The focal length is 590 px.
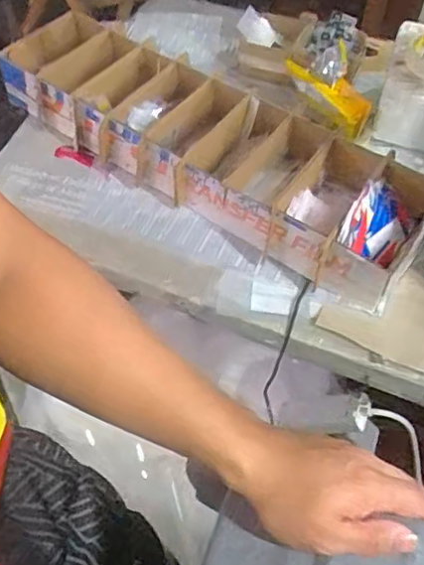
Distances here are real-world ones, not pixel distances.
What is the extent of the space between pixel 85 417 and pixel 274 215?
581mm

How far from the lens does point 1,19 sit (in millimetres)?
1203

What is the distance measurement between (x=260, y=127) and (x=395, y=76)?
7.49 inches

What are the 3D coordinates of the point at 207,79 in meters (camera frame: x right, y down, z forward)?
(-0.007, -0.277, 0.790)

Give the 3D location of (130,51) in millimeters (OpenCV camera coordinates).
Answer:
(-119, -339, 842)

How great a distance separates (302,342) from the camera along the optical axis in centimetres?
66.0

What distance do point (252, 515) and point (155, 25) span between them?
885 millimetres

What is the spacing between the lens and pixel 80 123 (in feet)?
2.61

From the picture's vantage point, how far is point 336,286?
26.89 inches

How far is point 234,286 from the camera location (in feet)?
2.27

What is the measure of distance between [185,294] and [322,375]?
31.9 centimetres

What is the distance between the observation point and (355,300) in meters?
0.68

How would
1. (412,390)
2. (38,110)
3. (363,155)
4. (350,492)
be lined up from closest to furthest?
1. (350,492)
2. (412,390)
3. (363,155)
4. (38,110)

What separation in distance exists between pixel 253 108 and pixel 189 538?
750 millimetres

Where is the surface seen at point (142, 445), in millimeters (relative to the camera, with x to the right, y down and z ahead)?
(-124, 287, 1090)

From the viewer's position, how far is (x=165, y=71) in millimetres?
825

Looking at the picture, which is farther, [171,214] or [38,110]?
[38,110]

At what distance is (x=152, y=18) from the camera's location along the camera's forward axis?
104.5 cm

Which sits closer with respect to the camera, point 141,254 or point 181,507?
point 141,254

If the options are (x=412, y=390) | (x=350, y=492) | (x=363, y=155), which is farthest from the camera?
(x=363, y=155)

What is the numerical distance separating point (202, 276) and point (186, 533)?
0.59m

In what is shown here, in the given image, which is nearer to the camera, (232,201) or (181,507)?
(232,201)

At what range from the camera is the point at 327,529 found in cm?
39.5
